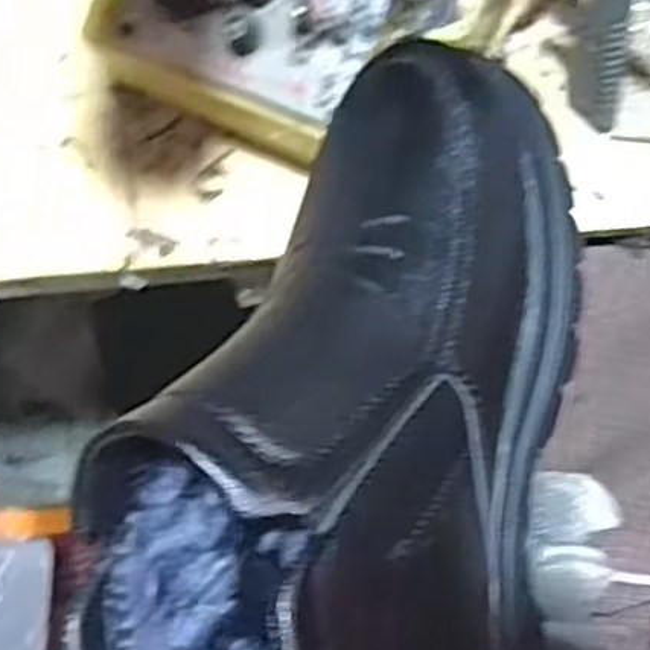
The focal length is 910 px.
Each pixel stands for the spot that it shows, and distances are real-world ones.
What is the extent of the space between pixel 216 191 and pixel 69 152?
81 millimetres

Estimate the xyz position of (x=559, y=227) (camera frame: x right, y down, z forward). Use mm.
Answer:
(80, -33, 303)

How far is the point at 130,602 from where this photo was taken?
24.5 centimetres

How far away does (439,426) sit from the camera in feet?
0.80

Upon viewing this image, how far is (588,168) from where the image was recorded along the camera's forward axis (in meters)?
0.43

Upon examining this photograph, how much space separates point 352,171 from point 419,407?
0.11m

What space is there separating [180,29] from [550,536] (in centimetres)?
26.9

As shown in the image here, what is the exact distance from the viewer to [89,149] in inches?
19.04

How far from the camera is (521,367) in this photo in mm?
286

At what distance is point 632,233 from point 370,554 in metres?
0.27

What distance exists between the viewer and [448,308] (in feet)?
0.85

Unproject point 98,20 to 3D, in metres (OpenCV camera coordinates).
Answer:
(-0.101, -0.137, 0.430)

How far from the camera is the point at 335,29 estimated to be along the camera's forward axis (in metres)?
0.38

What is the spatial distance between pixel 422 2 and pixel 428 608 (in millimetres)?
271

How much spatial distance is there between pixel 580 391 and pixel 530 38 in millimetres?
175

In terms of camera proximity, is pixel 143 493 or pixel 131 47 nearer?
pixel 143 493

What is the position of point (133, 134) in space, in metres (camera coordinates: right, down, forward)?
(-0.095, -0.096, 0.477)

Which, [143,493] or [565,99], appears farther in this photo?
[565,99]

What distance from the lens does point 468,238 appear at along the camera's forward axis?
26.9cm

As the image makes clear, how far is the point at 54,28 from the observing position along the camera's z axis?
19.62 inches
